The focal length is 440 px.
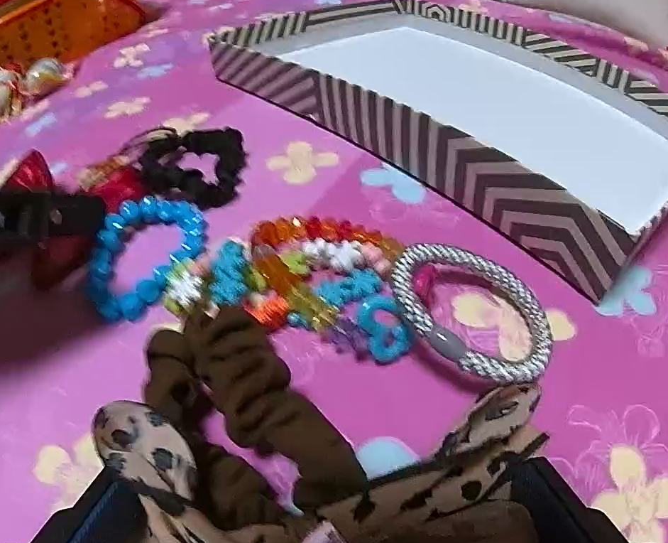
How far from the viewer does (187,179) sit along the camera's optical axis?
20.4cm

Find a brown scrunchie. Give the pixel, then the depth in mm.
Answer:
(247, 396), 112 mm

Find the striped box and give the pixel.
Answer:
[460,119]

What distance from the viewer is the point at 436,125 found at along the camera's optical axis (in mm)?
178

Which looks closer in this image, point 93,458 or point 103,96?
point 93,458

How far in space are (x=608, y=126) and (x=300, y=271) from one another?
0.264 m

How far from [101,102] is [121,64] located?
0.117 meters

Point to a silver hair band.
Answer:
[474, 310]

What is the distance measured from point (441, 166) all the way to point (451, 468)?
0.136 metres

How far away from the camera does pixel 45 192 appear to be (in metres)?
0.119

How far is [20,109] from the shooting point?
0.391 meters

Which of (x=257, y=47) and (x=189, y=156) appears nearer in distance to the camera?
(x=189, y=156)

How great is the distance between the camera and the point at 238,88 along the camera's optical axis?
316mm

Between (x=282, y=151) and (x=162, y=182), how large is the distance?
2.71 inches

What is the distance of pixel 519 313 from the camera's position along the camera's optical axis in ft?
0.501

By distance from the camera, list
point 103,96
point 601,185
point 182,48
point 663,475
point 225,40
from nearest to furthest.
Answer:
1. point 663,475
2. point 601,185
3. point 225,40
4. point 103,96
5. point 182,48

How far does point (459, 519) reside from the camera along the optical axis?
0.089 m

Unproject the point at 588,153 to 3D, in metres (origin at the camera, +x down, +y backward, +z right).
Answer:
(-0.079, -0.235, 0.157)

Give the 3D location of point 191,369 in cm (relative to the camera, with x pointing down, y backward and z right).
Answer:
(2.9, -12.5, -4.3)

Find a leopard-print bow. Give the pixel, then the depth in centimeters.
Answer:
(204,538), 8.3 centimeters

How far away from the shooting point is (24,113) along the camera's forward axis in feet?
1.250
